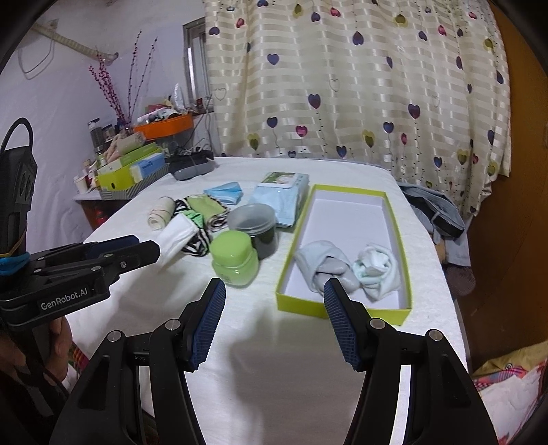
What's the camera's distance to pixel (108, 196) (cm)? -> Approximately 61.7 cm.
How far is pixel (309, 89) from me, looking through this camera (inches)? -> The camera is 27.3 in from pixel (309, 89).
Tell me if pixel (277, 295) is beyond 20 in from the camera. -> no
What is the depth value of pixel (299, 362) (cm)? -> 17.8 cm, roughly.
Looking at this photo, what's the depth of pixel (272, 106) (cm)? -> About 72.6 cm from the camera.
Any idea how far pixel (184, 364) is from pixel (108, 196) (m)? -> About 0.830 m apart.
